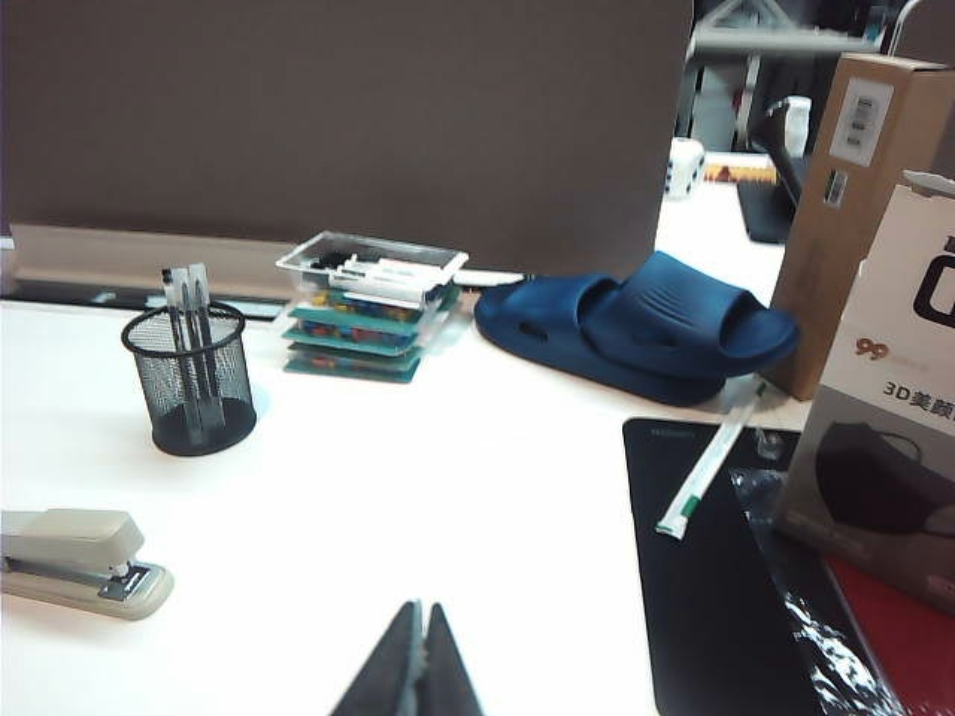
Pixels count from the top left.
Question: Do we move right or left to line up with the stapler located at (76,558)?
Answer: left

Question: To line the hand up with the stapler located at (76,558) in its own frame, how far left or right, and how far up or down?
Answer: left 23.3 cm; down 22.5 cm

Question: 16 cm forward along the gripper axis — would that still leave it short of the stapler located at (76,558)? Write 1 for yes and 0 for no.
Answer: 1

